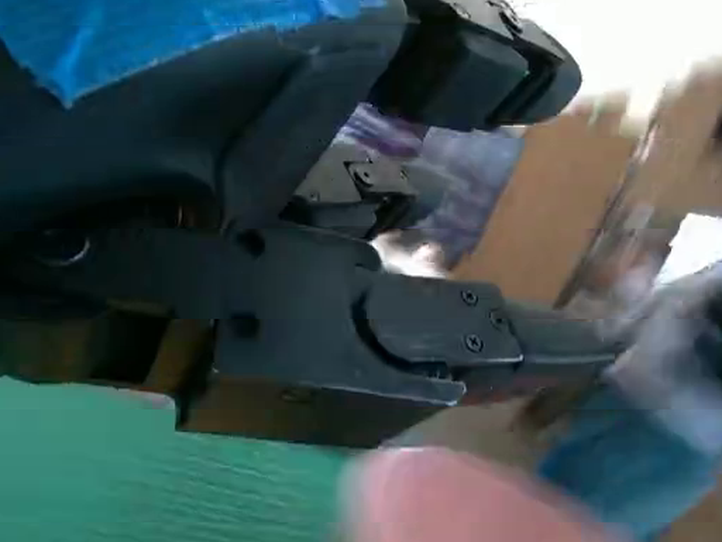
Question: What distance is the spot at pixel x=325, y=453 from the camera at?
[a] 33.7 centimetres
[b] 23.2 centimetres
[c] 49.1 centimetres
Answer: c

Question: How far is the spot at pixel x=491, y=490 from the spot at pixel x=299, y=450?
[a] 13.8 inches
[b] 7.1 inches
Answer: b

